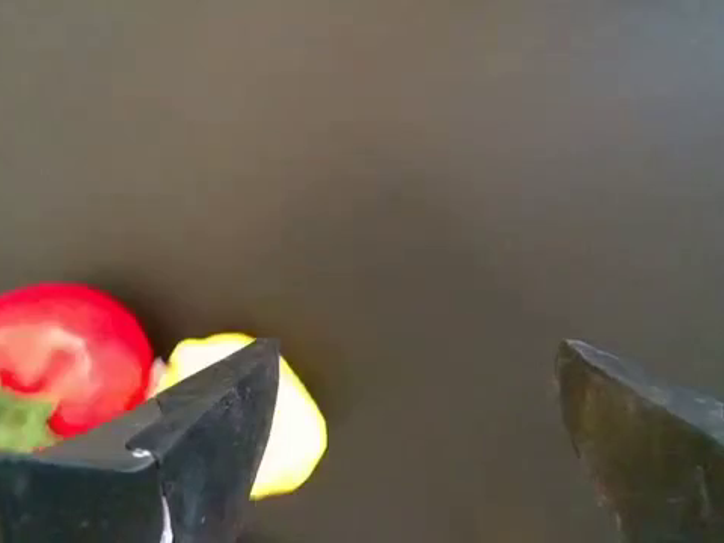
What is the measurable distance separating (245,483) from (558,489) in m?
0.215

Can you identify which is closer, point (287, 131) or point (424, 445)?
point (287, 131)

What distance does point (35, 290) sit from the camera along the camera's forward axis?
175mm

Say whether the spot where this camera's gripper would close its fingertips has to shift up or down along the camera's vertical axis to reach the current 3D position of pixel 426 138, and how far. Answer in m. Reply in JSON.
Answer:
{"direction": "up", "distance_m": 0.076}

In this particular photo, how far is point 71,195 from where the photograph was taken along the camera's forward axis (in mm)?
200

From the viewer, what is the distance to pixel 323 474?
236mm

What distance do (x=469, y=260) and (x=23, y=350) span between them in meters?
0.172

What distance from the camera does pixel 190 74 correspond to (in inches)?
7.57

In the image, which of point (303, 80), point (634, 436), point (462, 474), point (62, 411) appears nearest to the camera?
point (634, 436)

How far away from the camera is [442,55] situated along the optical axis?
0.197 m

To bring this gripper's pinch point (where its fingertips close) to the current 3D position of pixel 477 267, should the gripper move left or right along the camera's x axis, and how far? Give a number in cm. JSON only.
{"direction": "right", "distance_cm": 4.2}

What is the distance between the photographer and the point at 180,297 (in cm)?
21.2

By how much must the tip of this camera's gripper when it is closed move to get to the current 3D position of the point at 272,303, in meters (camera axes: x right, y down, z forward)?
(-0.049, -0.006, 0.106)

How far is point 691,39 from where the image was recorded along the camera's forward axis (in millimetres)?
202

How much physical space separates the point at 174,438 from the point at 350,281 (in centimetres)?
15.6

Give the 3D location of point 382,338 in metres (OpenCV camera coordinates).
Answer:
(0.009, 0.031, 0.222)

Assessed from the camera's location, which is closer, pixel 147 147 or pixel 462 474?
pixel 147 147

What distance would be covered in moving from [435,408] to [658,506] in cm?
16.8

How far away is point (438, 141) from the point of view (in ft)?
0.671

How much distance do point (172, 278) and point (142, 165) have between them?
4.8 centimetres

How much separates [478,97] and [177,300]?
155 mm

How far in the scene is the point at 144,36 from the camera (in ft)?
0.617

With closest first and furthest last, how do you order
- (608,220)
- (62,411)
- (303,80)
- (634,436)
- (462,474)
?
(634,436), (62,411), (303,80), (608,220), (462,474)

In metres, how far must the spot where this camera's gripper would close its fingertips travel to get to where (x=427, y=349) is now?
0.119

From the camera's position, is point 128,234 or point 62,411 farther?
point 128,234

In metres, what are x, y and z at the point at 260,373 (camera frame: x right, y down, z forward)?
(-0.019, 0.019, 0.091)

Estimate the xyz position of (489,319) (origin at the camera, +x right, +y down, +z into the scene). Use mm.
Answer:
(58, 22, 224)
